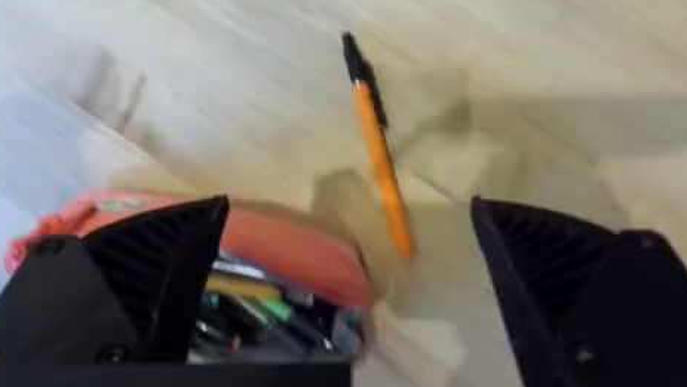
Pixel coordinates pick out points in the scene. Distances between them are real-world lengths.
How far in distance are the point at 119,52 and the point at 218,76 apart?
0.08 m

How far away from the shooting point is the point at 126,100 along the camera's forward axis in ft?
1.27

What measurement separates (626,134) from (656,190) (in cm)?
3.7

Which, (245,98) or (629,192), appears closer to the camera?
(629,192)

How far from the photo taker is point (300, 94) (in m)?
0.36

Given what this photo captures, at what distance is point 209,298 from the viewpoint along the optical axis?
0.34 metres

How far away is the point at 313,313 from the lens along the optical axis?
1.095ft

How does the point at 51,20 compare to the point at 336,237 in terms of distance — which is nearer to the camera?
the point at 336,237

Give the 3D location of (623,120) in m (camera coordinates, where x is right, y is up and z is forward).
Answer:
(0.166, 0.043, 0.319)

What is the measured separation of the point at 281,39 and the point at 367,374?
0.754ft

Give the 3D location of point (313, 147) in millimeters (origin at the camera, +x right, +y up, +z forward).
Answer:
(-20, 31, 360)

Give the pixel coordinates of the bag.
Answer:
[101, 217]

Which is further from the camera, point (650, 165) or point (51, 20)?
point (51, 20)

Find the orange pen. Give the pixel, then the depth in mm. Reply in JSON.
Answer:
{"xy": [374, 146], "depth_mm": 343}

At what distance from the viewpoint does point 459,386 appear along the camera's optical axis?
0.35m

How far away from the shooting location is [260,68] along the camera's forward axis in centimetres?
36.4

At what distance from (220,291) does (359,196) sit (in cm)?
10.6

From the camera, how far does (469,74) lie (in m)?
0.34

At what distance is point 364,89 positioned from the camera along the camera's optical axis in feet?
1.12
